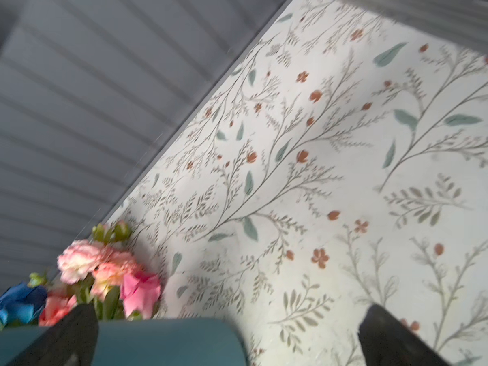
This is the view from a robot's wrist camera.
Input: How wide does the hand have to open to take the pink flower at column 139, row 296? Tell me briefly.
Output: I'd say 0.047 m.
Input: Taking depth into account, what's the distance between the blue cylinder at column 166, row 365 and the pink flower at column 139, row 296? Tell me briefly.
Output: I get 0.158 m.
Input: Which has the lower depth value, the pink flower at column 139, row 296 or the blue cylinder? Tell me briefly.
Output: The blue cylinder is nearer.
